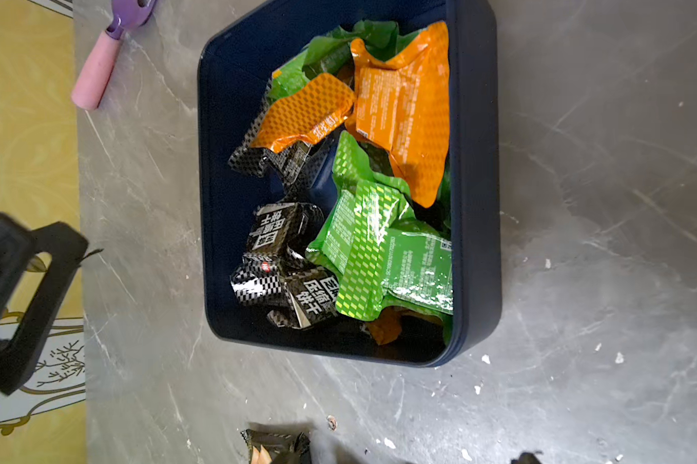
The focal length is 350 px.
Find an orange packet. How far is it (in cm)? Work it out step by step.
Position in the image: (311, 113)
Opposite edges: (288, 96), (317, 143)
Span in the image = √((317 - 288)² + (143 - 96)²) = 55 px
Real span ≈ 3.1 cm
Depth = focal length · real span / span in the image = 350 · 3.1 / 55 = 19.7 cm
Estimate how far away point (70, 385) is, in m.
0.536
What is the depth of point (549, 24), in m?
0.176
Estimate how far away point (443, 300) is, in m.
0.166
